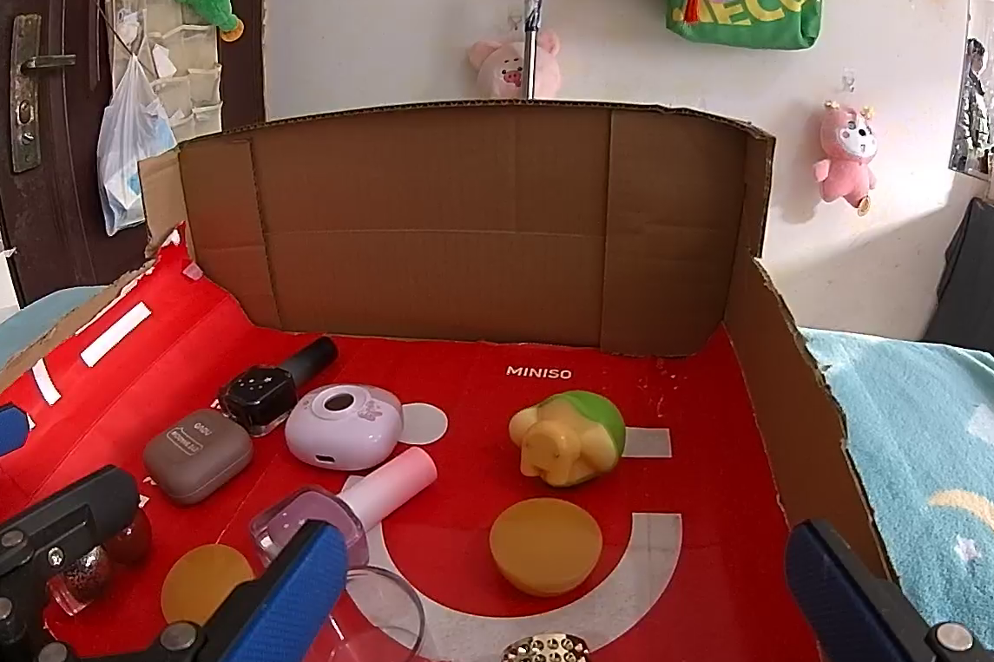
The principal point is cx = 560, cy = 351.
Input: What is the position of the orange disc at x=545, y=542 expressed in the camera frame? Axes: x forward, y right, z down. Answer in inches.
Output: 6.7, -0.2, 2.2
